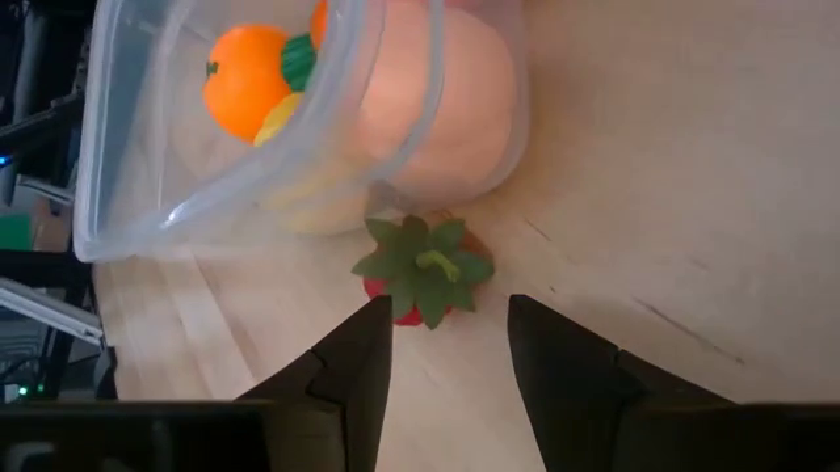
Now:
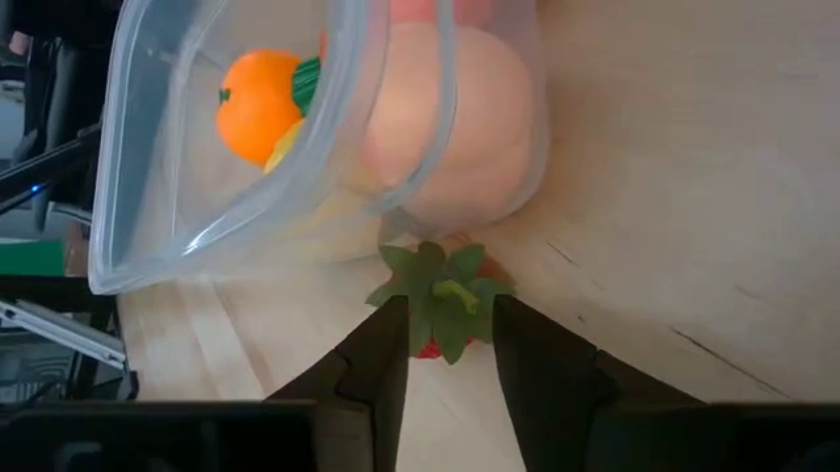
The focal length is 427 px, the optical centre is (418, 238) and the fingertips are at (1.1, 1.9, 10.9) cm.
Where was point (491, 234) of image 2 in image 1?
[471, 210]
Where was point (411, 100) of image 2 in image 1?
[401, 78]
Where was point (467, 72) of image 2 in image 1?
[455, 54]
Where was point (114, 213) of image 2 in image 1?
[99, 183]
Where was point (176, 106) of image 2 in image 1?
[161, 78]
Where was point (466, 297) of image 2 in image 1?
[446, 266]
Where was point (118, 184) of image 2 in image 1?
[103, 155]
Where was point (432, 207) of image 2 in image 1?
[416, 183]
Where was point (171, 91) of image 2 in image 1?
[154, 62]
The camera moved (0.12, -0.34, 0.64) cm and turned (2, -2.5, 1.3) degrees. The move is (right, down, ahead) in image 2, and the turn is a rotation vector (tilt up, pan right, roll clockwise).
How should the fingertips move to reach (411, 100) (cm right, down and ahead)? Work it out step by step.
Match in image 1: (401, 78)
Lens distortion: small
Corrected for the turn = (401, 78) rotated by (-2, 2.5, -1.3) degrees = (416, 95)
Shift in x = 416 − 411 = 5 px, too small to triangulate
Estimated depth ≈ 9.2 cm
Right of the camera = (x − centre x) × depth ÷ focal length = (411 − 418) × 9.2 ÷ 427 = -0.2 cm
Down from the camera = (y − centre y) × depth ÷ focal length = (100 − 238) × 9.2 ÷ 427 = -3.0 cm
Offset = (right, down, depth) − fingertips = (-0.2, -3.0, 9.2) − (1.1, 1.9, 10.9) = (-1.3, -4.9, -1.7) cm
Between the fingers? no
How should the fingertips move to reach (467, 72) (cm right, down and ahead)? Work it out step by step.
Match in image 1: (455, 54)
Lens distortion: small
Corrected for the turn = (455, 54) rotated by (-2, 2.5, -1.3) degrees = (469, 70)
Shift in x = 469 − 467 = 2 px, too small to triangulate
Estimated depth ≈ 9.7 cm
Right of the camera = (x − centre x) × depth ÷ focal length = (467 − 418) × 9.7 ÷ 427 = 1.1 cm
Down from the camera = (y − centre y) × depth ÷ focal length = (72 − 238) × 9.7 ÷ 427 = -3.8 cm
Offset = (right, down, depth) − fingertips = (1.1, -3.8, 9.7) − (1.1, 1.9, 10.9) = (0.0, -5.7, -1.2) cm
Between the fingers? no
